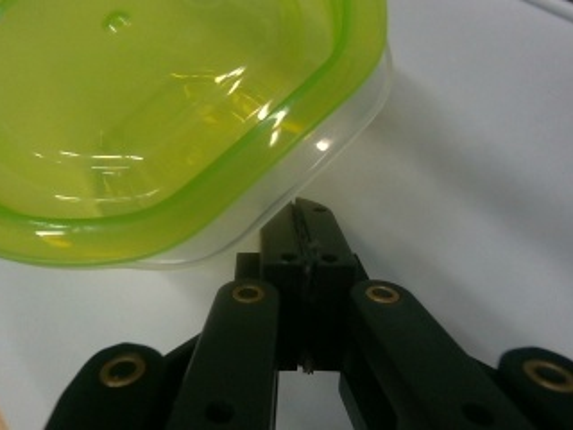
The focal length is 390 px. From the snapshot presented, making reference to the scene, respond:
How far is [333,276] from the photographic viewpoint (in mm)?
78

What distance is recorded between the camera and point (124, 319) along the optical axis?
11.4 centimetres

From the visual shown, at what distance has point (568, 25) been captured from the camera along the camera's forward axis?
5.70 inches

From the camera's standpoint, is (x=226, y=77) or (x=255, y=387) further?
(x=226, y=77)

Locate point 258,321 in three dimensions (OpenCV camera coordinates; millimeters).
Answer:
(-5, 18, 65)

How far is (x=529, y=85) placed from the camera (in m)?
0.137

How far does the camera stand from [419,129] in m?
0.133

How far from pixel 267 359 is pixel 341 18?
0.426 ft

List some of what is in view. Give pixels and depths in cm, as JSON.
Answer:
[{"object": "lime-green lid", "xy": [124, 115], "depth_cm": 13.6}]

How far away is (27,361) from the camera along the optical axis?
0.111 metres

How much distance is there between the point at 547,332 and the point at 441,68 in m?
0.090

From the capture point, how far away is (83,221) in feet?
0.361

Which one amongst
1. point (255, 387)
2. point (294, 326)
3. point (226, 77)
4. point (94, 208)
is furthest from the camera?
point (226, 77)

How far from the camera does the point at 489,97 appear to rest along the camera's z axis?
0.136m

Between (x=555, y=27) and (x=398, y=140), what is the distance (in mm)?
73

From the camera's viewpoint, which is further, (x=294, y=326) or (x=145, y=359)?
(x=294, y=326)

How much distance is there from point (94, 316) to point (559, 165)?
5.88 inches

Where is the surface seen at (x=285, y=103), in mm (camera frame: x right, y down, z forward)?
(-1, -36, 125)
